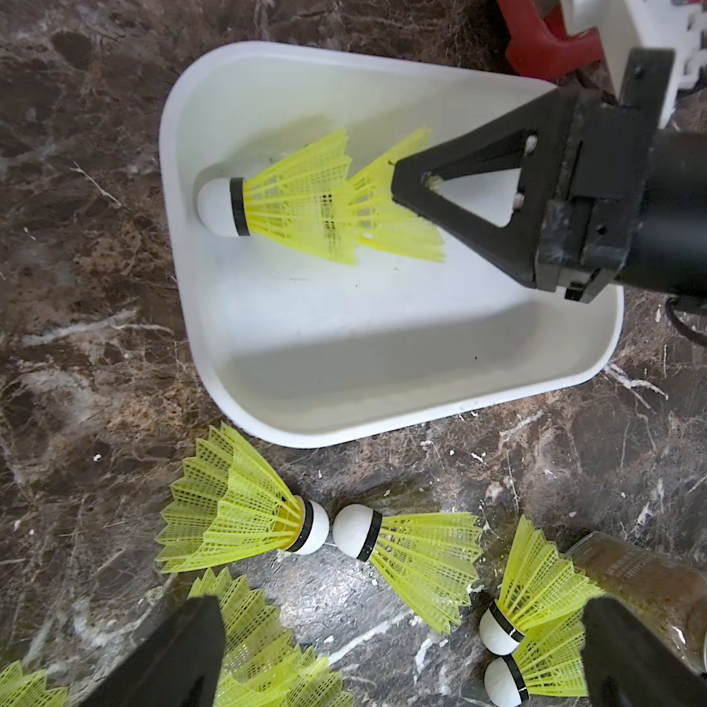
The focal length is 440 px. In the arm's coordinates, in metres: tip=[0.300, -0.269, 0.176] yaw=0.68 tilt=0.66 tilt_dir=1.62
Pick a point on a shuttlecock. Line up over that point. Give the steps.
Shuttlecock: pixel (235, 515)
Going straight down, the gripper lands at: (286, 492)
Offset right in the picture: about -0.025 m
Offset up in the picture: about -0.003 m
Picture right, in the arm's axes = (cos(yaw), sin(yaw)) = (cos(0.68), sin(0.68)) = (0.778, 0.629)
Picture up, in the arm's axes = (-sin(yaw), cos(yaw)) = (-0.629, 0.778)
Move = offset right * picture right + offset up * picture up = -0.025 * (0.778, 0.629) + (-0.003) * (-0.629, 0.778) = (-0.018, -0.018) m
Target = tip + move = (0.300, -0.269) + (-0.018, -0.018) = (0.282, -0.287) m
Distance to move = sqrt((-0.018)^2 + (-0.018)^2) = 0.025 m
Lined up already (within 0.02 m)? 0.025 >= 0.02, so no
